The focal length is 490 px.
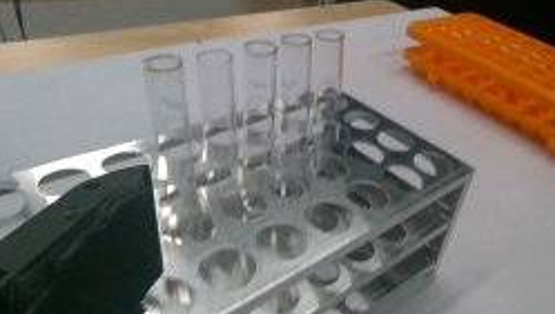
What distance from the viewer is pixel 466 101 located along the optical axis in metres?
0.46

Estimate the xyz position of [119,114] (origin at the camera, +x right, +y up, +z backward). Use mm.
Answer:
(-115, 31, -378)

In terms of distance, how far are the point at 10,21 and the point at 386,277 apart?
1563 mm

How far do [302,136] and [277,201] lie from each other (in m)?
0.05

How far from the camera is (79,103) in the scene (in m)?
0.39

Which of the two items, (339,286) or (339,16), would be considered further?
(339,16)

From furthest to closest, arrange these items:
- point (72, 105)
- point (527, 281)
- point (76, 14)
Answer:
point (76, 14) → point (72, 105) → point (527, 281)

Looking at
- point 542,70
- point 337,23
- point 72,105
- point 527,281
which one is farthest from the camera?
point 337,23

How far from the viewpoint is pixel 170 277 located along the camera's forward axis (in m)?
0.16

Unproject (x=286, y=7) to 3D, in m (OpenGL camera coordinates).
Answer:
(0.042, 0.600, -1.980)

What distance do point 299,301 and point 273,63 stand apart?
4.16 inches

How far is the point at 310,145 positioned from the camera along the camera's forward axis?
22.9 cm

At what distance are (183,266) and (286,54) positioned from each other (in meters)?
0.12

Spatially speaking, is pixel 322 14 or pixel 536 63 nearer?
pixel 536 63

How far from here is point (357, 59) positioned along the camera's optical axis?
515mm

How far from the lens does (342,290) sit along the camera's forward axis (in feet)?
0.65

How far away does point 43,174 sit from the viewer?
0.19m

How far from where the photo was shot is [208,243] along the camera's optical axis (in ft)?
0.56

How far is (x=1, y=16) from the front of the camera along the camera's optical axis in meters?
1.49

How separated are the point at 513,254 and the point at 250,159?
18.5 centimetres

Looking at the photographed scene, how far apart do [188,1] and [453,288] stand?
1.68 metres

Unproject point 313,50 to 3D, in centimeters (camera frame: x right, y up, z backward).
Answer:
(1.9, 5.5, -25.3)

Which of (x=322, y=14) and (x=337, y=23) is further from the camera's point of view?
(x=322, y=14)
